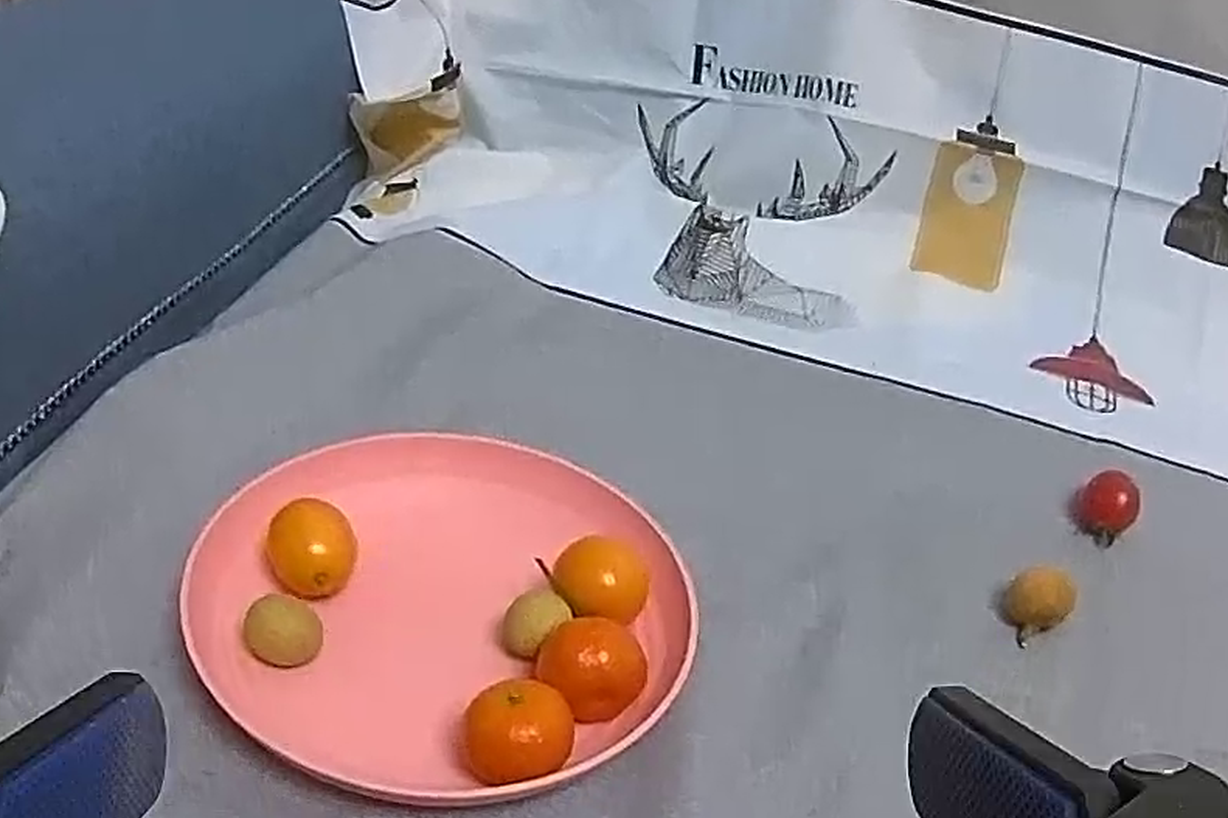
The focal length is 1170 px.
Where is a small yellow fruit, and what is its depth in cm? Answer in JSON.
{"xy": [1036, 599], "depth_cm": 47.4}
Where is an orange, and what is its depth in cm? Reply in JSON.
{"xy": [519, 725], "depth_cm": 38.4}
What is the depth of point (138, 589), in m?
0.448
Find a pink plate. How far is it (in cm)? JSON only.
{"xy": [450, 516], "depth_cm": 50.5}
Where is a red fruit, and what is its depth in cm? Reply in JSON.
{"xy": [1106, 502], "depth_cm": 52.8}
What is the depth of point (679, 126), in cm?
78.8
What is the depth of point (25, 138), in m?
0.487
